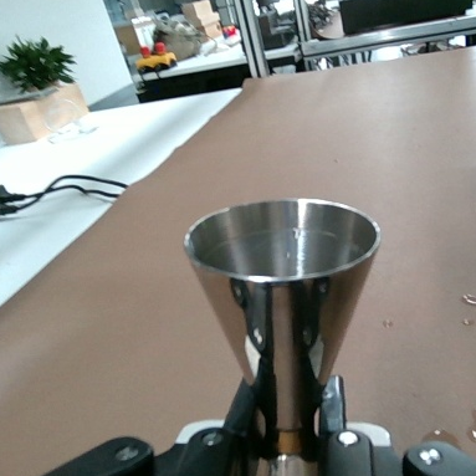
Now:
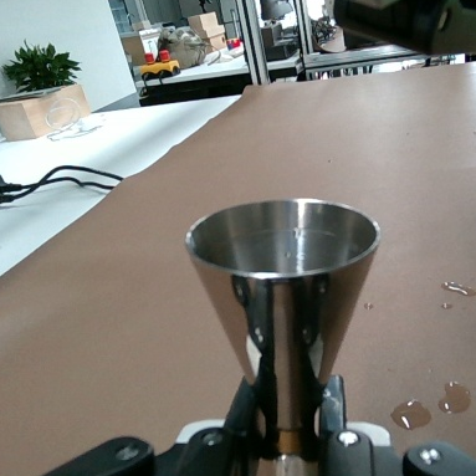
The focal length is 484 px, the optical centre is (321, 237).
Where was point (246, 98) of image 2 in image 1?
[246, 93]
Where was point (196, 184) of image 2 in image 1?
[202, 190]
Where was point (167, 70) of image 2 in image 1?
[163, 63]
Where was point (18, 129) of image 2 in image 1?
[17, 133]
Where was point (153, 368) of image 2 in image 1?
[173, 397]
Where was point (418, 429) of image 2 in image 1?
hidden
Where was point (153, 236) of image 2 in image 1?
[162, 249]
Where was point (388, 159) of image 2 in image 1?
[396, 158]
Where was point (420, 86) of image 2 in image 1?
[423, 74]
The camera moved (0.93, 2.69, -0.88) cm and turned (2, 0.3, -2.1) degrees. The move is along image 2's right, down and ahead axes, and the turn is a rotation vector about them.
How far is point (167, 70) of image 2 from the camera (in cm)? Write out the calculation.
Same point in image 1: (163, 63)
Lens distortion: small
With the camera's turn undone = (163, 63) rotated by (-2, -0.3, 2.1) degrees = (168, 76)
Disparity in y = 76 - 70 = 6 px, too small to triangulate
Depth ≈ 200.5 cm
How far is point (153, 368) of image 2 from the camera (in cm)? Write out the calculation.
Same point in image 1: (173, 397)
Lens distortion: small
With the camera's turn undone = (173, 397) rotated by (-2, -0.3, 2.1) degrees = (162, 411)
Disparity in y = 411 - 368 = 43 px
Pixels from centre = 411 - 237 = 174 px
Depth = (focal length · move down - pixels from centre · move ahead) / disparity = (484 · 2.69 - 174 · (-0.88)) / 43 = (1301.96 - (-153.12)) / 43 = 1455.08 / 43 = 33.8 cm
